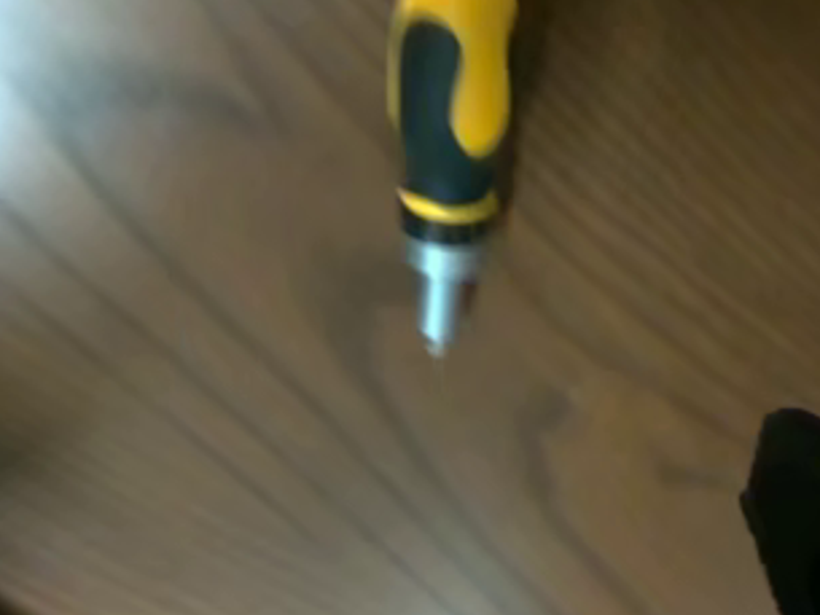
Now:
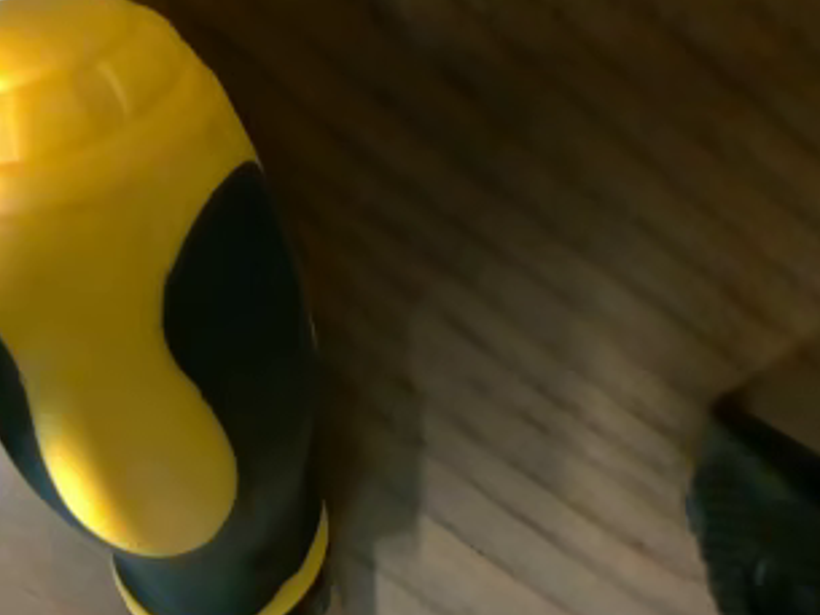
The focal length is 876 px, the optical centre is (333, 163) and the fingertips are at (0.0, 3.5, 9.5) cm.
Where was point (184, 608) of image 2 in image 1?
[453, 193]
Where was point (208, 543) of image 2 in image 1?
[478, 151]
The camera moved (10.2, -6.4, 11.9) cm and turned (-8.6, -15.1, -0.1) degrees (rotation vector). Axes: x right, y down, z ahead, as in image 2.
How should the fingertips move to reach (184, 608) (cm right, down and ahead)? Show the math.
Match in image 1: (453, 193)
Lens distortion: small
Without the rotation = (453, 193) rotated by (8.6, 15.1, 0.1) degrees = (705, 58)
Parallax in y = 58 - 608 = -550 px
Pixels from centre = 58 - 163 = -105 px
Depth = (focal length * move down - pixels from centre * move ahead) / parallax = (876 * (-6.4) - (-105) * 11.9) / (-550) = (-5606.4 - (-1249.5)) / (-550) = -4356.9 / (-550) = 7.9 cm
Right of the camera = (x - centre x) * depth / focal length = (184 - 333) * 7.9 / 876 = -1.3 cm
Down from the camera = (y - centre y) * depth / focal length = (608 - 163) * 7.9 / 876 = 4.0 cm
From the fingertips = (right, down, depth) - fingertips = (-1.3, 4.0, 7.9) - (0.0, 3.5, 9.5) = (-1.3, 0.5, -1.6) cm
Between the fingers? yes
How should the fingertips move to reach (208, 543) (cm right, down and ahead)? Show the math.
Match in image 1: (478, 151)
Lens distortion: small
Without the rotation = (478, 151) rotated by (8.6, 15.1, 0.1) degrees = (737, 11)
Parallax in y = 11 - 543 = -532 px
Pixels from centre = 11 - 163 = -152 px
Depth = (focal length * move down - pixels from centre * move ahead) / parallax = (876 * (-6.4) - (-152) * 11.9) / (-532) = (-5606.4 - (-1808.8)) / (-532) = -3797.6 / (-532) = 7.1 cm
Right of the camera = (x - centre x) * depth / focal length = (208 - 333) * 7.1 / 876 = -1.0 cm
Down from the camera = (y - centre y) * depth / focal length = (543 - 163) * 7.1 / 876 = 3.1 cm
From the fingertips = (right, down, depth) - fingertips = (-1.0, 3.1, 7.1) - (0.0, 3.5, 9.5) = (-1.0, -0.4, -2.4) cm
Between the fingers? maybe
